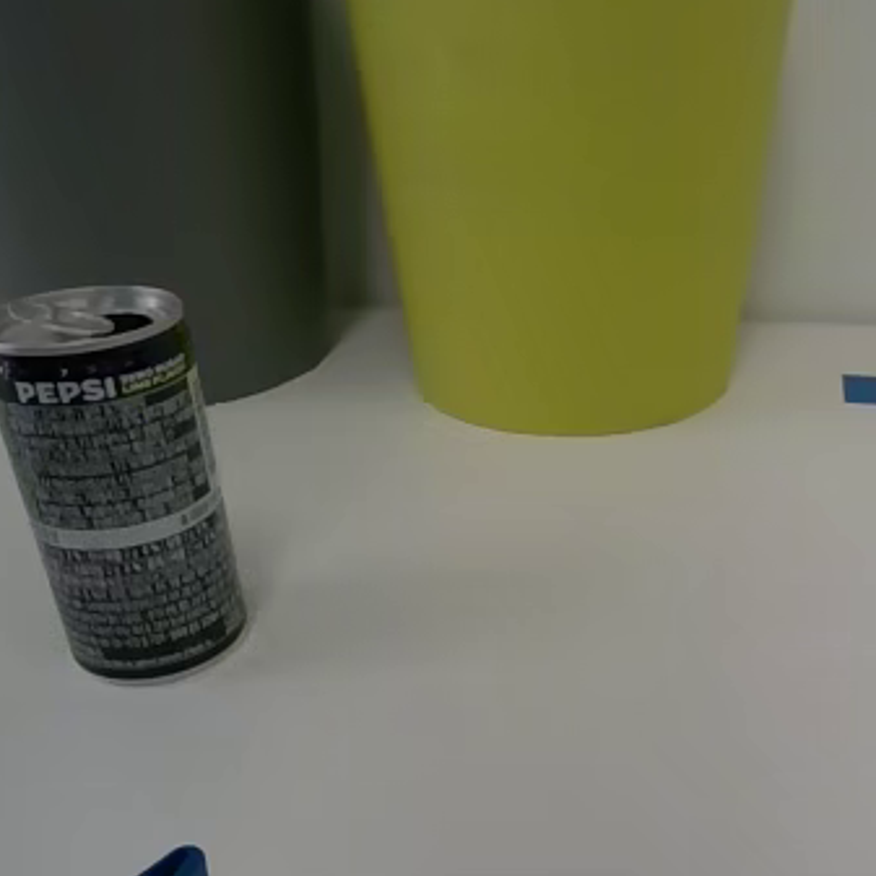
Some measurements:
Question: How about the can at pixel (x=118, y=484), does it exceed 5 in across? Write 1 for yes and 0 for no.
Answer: 0

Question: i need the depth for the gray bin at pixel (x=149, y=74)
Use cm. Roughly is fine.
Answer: It's 40 cm away.

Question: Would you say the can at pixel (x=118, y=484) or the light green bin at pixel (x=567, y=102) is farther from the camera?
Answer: The light green bin is the more distant one.

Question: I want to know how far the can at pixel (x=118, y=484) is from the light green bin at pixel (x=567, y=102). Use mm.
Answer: Approximately 216 mm.

